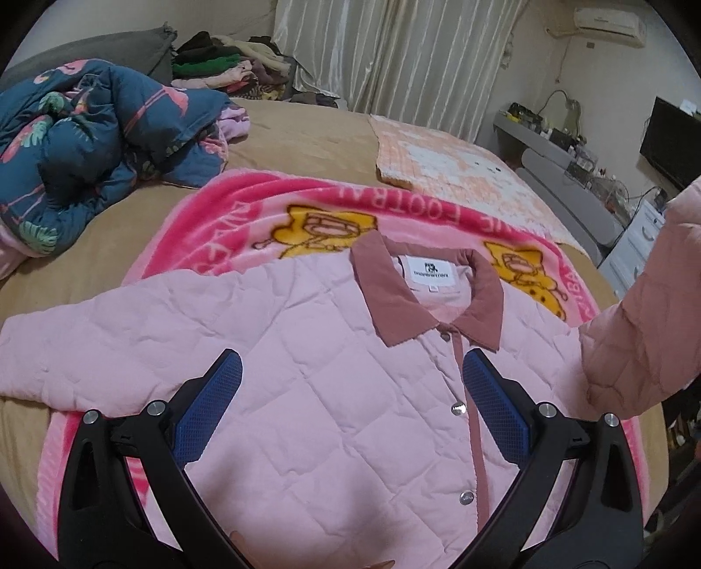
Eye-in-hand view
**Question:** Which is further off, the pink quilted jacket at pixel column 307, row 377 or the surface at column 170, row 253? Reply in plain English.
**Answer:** Of the pink quilted jacket at pixel column 307, row 377 and the surface at column 170, row 253, the more remote from the camera is the surface at column 170, row 253.

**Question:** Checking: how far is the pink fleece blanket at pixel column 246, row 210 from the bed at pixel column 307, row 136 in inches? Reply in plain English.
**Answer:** The estimated distance from the bed at pixel column 307, row 136 to the pink fleece blanket at pixel column 246, row 210 is 22.5 inches.

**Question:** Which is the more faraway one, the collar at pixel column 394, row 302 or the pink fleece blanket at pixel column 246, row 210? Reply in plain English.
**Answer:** When the collar at pixel column 394, row 302 and the pink fleece blanket at pixel column 246, row 210 are compared by camera distance, the farther is the pink fleece blanket.

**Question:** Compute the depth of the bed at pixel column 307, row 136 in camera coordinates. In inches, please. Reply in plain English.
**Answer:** Seen from the camera, the bed at pixel column 307, row 136 lies at a depth of 33.8 inches.

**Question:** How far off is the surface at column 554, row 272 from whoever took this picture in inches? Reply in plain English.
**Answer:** Measured from the camera, the surface at column 554, row 272 is 19.8 inches away.

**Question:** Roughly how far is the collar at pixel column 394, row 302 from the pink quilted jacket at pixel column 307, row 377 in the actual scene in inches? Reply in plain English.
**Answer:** The collar at pixel column 394, row 302 and the pink quilted jacket at pixel column 307, row 377 sit about 5.4 inches from each other.

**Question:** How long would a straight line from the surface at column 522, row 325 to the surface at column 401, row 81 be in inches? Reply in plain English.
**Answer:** The surface at column 522, row 325 and the surface at column 401, row 81 are 97.7 inches apart.

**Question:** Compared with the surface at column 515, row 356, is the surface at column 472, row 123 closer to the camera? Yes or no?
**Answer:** no

